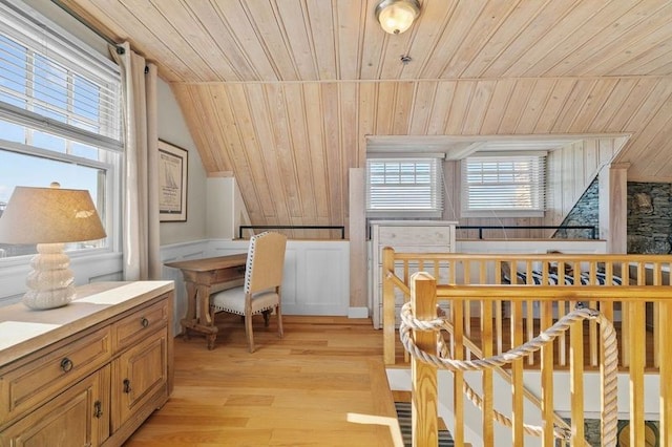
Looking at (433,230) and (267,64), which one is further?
(433,230)

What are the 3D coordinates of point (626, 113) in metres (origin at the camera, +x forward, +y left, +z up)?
(2.82, -2.80, 1.06)

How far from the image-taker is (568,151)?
375cm

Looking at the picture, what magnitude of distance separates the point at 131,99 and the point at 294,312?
2.46 m

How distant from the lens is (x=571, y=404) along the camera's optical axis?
965 millimetres

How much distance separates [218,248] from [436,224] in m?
2.41

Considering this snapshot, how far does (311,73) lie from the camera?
245 cm

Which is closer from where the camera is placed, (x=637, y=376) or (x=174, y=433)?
(x=637, y=376)

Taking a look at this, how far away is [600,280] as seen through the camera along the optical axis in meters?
2.76

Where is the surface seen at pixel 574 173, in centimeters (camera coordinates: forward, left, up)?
(365, -298, 62)

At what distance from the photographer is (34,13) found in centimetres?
153

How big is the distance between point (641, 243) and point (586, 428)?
222 cm

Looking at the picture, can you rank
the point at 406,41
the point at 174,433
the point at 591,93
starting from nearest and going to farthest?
the point at 174,433 → the point at 406,41 → the point at 591,93

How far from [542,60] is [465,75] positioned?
535 mm

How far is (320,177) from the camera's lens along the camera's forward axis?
11.0 feet

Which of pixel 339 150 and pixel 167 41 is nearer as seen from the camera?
pixel 167 41

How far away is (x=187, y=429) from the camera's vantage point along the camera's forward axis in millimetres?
1573

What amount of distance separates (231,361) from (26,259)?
4.62 feet

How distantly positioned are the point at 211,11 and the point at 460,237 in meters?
3.66

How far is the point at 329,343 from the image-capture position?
2.60m

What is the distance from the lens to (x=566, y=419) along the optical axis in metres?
2.24

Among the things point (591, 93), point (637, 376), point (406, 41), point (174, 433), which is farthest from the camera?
point (591, 93)

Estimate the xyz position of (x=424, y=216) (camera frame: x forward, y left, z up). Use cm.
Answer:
(403, -122, 9)
